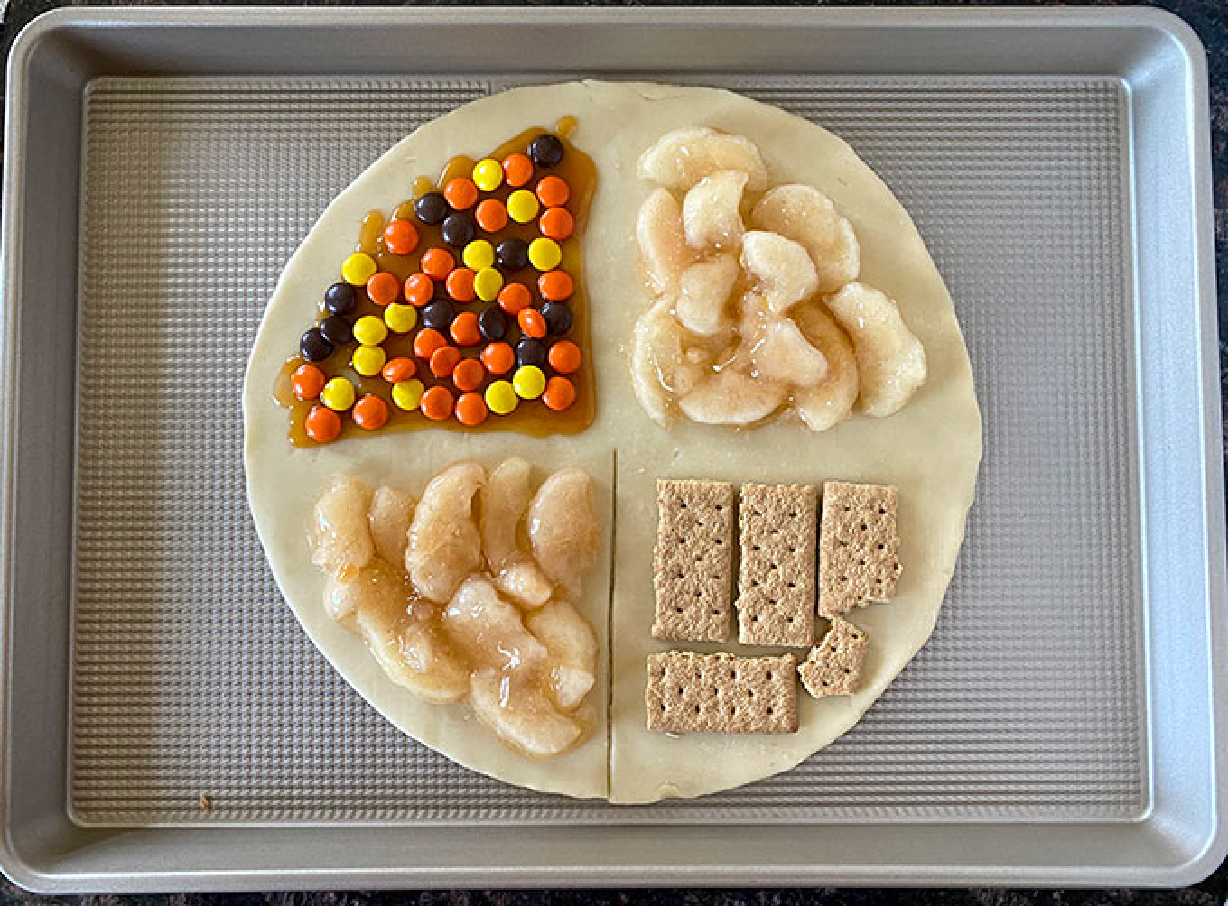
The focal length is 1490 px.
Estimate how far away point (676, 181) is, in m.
0.564
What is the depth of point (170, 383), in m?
0.577
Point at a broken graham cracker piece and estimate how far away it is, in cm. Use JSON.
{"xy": [694, 562], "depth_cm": 56.1}
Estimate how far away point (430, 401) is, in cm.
56.4
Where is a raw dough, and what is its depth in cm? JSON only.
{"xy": [634, 439], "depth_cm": 56.8}
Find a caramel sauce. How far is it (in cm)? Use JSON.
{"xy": [403, 342], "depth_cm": 57.2}
